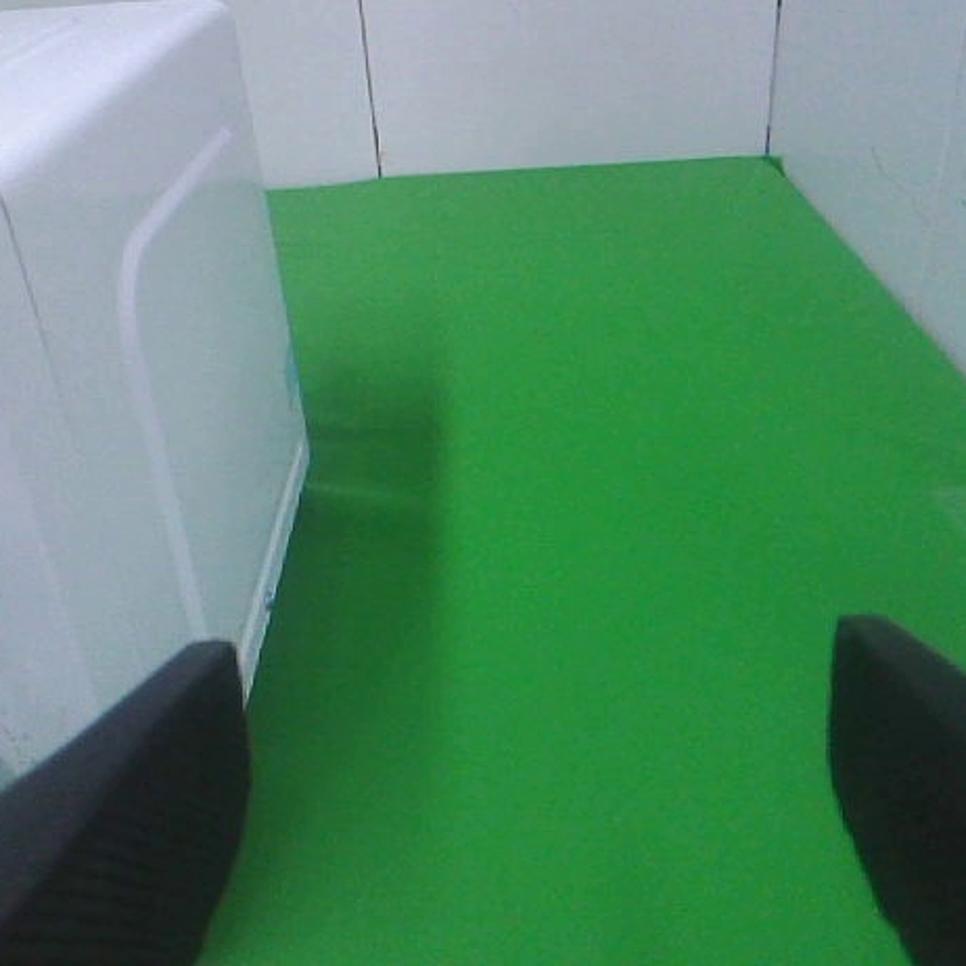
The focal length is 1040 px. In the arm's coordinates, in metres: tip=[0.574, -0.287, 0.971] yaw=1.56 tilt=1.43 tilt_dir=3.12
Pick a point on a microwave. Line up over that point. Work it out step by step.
Microwave: at (40, 379)
Going straight down, the gripper lands: below the picture
Gap right in the picture: about -0.108 m
Gap up in the picture: about 0.133 m
Picture right, in the arm's axes = (cos(yaw), sin(yaw)) = (cos(1.56), sin(1.56)) = (0.011, 1.000)
Picture up, in the arm's axes = (-sin(yaw), cos(yaw)) = (-1.000, 0.011)
Move = gap right * picture right + gap up * picture up = -0.108 * (0.011, 1.000) + 0.133 * (-1.000, 0.011) = (-0.134, -0.107) m
New position = tip + move = (0.574, -0.287) + (-0.134, -0.107) = (0.440, -0.394) m
Distance to move = sqrt((-0.134)^2 + (-0.107)^2) = 0.171 m
Lined up to begin with (within 0.02 m)? 0.171 >= 0.02, so no
